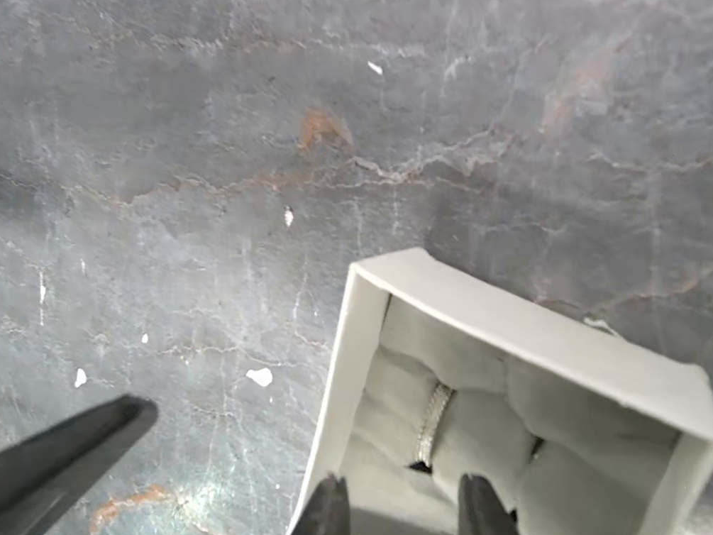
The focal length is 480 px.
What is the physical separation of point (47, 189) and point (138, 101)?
0.263 feet

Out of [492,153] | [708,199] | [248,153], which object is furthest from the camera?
[248,153]

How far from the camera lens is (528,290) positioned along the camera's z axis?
0.382 feet

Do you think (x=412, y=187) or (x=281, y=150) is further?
(x=281, y=150)

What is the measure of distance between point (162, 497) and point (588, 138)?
0.687 ft

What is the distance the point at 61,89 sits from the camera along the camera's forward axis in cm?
22.4

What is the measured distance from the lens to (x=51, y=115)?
0.759ft

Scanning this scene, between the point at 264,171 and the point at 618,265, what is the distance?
0.112m

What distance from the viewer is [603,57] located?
0.327 feet

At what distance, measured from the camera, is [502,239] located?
119 mm

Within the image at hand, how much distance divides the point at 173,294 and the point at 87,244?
0.198ft

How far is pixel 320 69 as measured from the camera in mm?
144

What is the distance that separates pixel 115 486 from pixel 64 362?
0.060 meters

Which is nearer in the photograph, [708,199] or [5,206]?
[708,199]

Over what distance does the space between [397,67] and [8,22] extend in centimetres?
22.2

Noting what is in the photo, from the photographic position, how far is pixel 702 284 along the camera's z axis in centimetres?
9.5

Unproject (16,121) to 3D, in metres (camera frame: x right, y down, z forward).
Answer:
(-0.167, -0.068, 0.250)

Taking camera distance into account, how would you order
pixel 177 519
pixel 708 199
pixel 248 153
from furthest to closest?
pixel 177 519
pixel 248 153
pixel 708 199

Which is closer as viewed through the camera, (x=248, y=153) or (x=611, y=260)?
(x=611, y=260)

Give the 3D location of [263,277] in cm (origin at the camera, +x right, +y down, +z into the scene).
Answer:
(-3.1, 0.3, 16.8)

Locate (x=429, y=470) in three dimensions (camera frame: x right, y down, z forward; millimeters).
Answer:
(19, 46, 120)

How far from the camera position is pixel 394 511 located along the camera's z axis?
0.122 meters

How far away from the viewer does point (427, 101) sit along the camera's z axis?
125 millimetres
